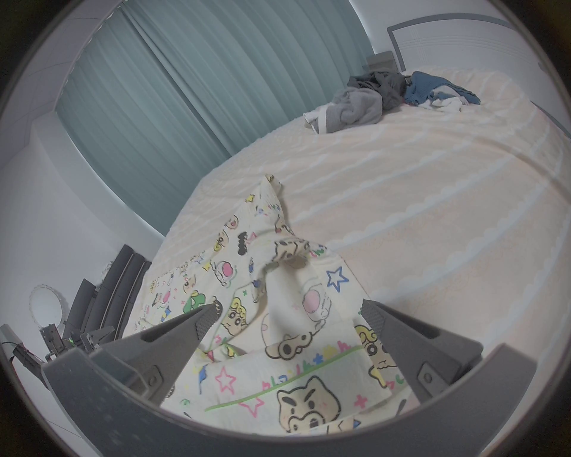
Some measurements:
Estimate depth: the surface at (196, 196). Tell me briefly.

The depth is 0.824 meters.

Work out how far the surface at (401, 300) is from the camera's viewpoint. Tell me briefly.

About 0.108 meters.

Along the viewing direction, how far away is the surface at (195, 140)? Tell me briefly.

That's 1.190 meters.

Which object has the greater depth, the surface at (304, 88) or the surface at (274, 181)? Tell me briefly.

The surface at (304, 88) is more distant.

Calculate the distance from the surface at (304, 88) to the surface at (401, 300). Tell me briefly.

Best guess: 1.530 meters.

